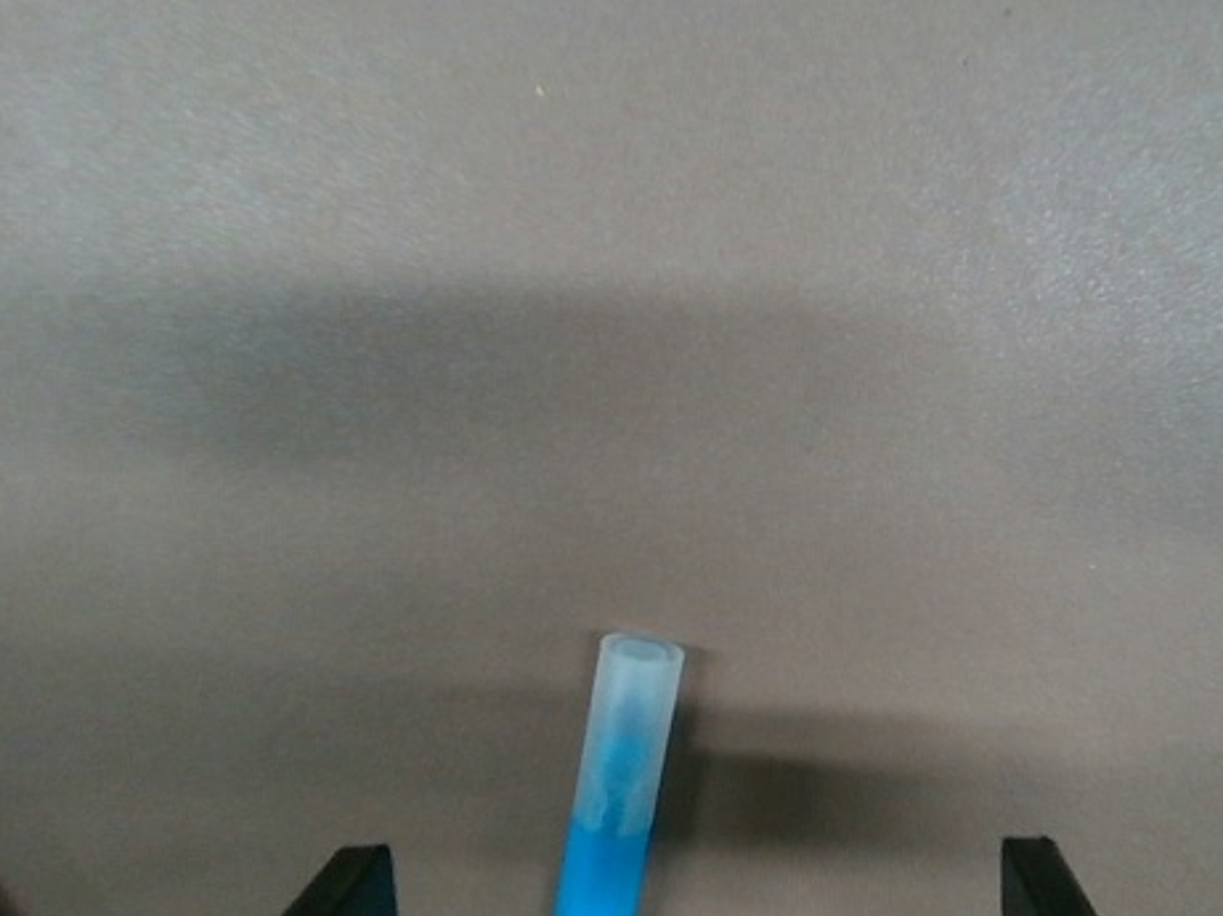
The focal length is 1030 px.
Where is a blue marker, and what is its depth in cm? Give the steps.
Location: (635, 694)
Opposite edges: (563, 873), (639, 886)
Size in pixels = sqrt((639 - 563)**2 + (886 - 873)**2) = 77 px
Real size ~ 1.4 cm
Distance = focal length * real size / size in pixels = 1030 * 1.4 / 77 = 18.7 cm
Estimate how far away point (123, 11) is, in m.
0.178
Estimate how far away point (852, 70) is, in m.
0.173
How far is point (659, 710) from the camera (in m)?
0.190
